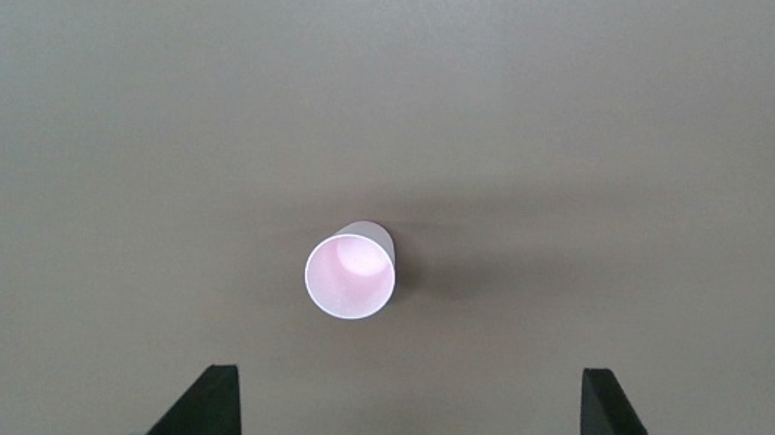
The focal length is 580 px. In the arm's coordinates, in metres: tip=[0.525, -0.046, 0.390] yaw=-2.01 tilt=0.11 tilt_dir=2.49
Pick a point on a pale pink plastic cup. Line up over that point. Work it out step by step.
Pale pink plastic cup: pixel (350, 268)
Where the gripper would land: (449, 147)
Gap right in the picture ≈ -0.099 m
Gap up in the picture ≈ -0.118 m
Picture right, in the arm's axes = (cos(yaw), sin(yaw)) = (cos(-2.01), sin(-2.01)) = (-0.425, -0.905)
Picture up, in the arm's axes = (-sin(yaw), cos(yaw)) = (0.905, -0.425)
Move = gap right * picture right + gap up * picture up = -0.099 * (-0.425, -0.905) + (-0.118) * (0.905, -0.425) = (-0.065, 0.140) m
Goal = tip + move = (0.525, -0.046) + (-0.065, 0.140) = (0.460, 0.094) m
Length of the move = sqrt((-0.065)^2 + 0.140^2) = 0.154 m
Lined up before the move (within 0.02 m)? 0.154 >= 0.02, so no
